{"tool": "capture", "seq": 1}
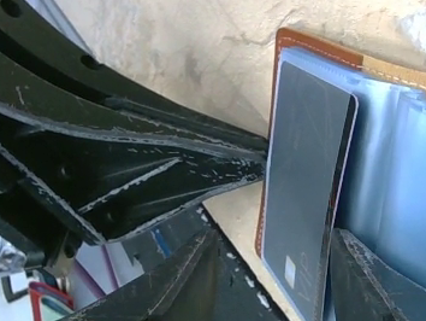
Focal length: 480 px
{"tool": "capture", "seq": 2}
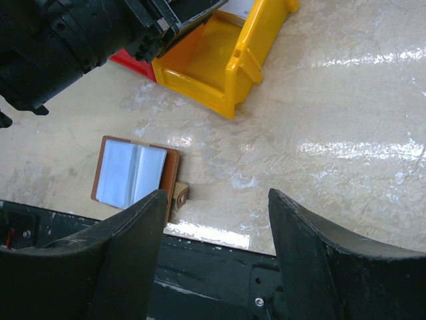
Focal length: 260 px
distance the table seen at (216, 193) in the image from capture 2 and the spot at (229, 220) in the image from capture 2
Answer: 3.6 centimetres
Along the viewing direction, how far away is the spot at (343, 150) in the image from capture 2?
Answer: 26.8 centimetres
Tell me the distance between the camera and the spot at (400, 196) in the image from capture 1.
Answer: 12.1 centimetres
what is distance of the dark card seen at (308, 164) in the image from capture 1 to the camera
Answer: 15.4 centimetres
